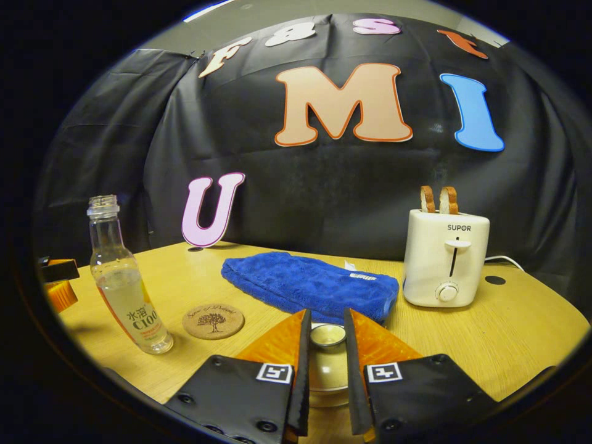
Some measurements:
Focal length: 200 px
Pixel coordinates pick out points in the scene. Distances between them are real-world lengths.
d(pixel (497,210), pixel (304,92)) = 0.675m
nearer item, pixel (282,292) vs pixel (393,172) = pixel (282,292)
direct distance pixel (282,292)–pixel (393,172) = 0.418m
pixel (497,210) distance from lens = 0.310m
farther object (pixel (436,147) | pixel (304,92)) = pixel (304,92)
